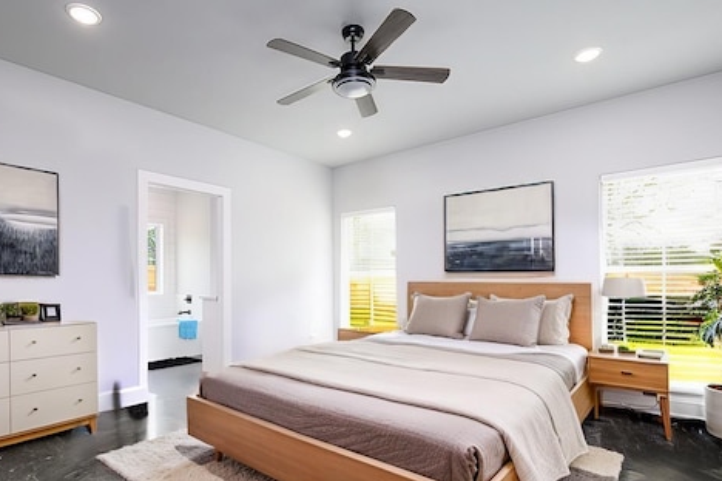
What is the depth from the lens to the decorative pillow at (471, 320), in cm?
409.0
